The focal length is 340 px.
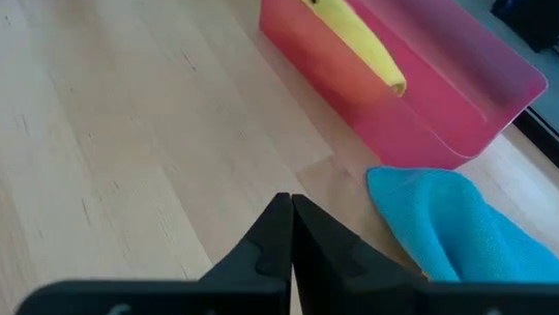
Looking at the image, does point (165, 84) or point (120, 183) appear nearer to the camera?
point (120, 183)

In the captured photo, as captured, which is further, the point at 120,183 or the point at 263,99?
the point at 263,99

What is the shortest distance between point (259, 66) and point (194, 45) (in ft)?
0.220

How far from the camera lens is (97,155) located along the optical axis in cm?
23.9

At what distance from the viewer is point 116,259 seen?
0.209m

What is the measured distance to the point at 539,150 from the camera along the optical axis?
0.390 m

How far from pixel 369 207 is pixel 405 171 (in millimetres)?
43

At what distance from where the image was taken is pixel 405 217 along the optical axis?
25.3 cm

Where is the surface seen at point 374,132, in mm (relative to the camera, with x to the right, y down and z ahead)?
(84, -23, 304)

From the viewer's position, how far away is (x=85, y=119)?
251 mm

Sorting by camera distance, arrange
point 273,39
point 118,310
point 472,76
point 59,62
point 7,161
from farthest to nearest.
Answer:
point 472,76 → point 273,39 → point 59,62 → point 7,161 → point 118,310

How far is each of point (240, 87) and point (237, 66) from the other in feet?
0.087

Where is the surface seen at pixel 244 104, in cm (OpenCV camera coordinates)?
(-3.2, -4.8, 30.3)

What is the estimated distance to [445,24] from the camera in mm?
430

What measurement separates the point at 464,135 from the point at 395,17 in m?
0.182

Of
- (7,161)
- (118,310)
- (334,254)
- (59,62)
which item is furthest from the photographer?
(59,62)

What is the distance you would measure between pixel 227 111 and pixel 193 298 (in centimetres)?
26.6

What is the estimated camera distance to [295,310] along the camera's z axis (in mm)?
226

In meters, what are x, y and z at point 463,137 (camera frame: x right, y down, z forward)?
(0.195, -0.022, 0.365)

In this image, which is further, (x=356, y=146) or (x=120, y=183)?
(x=356, y=146)

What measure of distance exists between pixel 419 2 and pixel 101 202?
43.3 centimetres

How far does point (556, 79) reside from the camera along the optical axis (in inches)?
87.04

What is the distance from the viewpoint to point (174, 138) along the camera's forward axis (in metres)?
0.265
